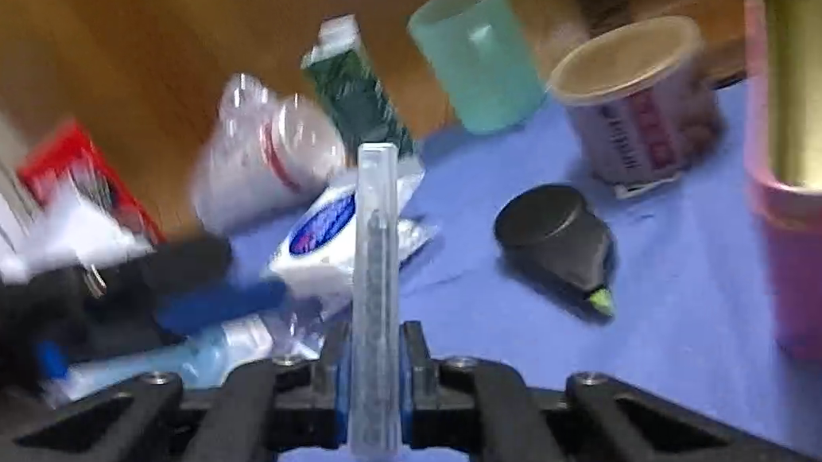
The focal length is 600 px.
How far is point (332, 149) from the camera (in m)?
0.573
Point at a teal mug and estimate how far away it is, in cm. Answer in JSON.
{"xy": [474, 59], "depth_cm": 41.4}
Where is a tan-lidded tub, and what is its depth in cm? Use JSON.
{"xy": [641, 106], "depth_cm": 25.8}
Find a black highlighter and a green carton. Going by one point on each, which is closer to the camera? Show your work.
Black highlighter: at (562, 242), depth ≈ 26.1 cm
Green carton: at (355, 91), depth ≈ 45.0 cm
Comparison: 26.1 < 45.0
Closer to the camera: black highlighter
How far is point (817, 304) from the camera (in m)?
0.136
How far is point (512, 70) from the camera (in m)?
0.430
